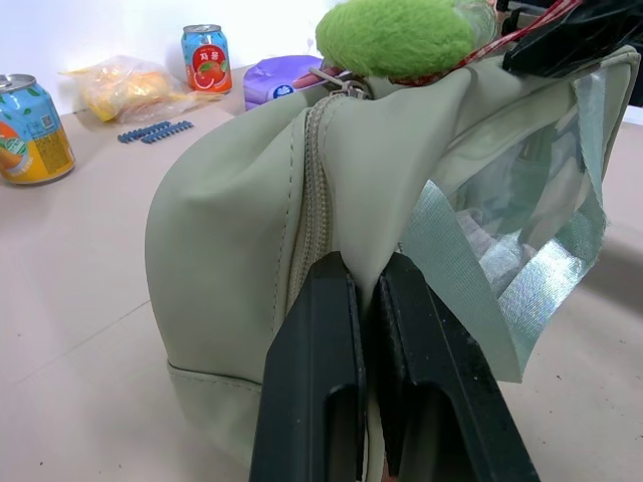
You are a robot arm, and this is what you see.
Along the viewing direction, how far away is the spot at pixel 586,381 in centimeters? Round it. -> Roughly 22 centimeters.
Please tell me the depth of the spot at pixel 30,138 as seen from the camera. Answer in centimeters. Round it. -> Maybe 35 centimeters.
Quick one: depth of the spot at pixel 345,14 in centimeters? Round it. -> It's 12 centimeters away.
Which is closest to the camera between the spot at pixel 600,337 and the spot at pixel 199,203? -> The spot at pixel 199,203 is closer to the camera.
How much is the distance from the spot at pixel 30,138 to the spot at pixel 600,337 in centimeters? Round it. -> Straight line: 47 centimeters.
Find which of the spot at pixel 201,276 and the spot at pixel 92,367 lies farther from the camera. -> the spot at pixel 92,367
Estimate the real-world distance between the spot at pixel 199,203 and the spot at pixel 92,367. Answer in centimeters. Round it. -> Approximately 17 centimeters.
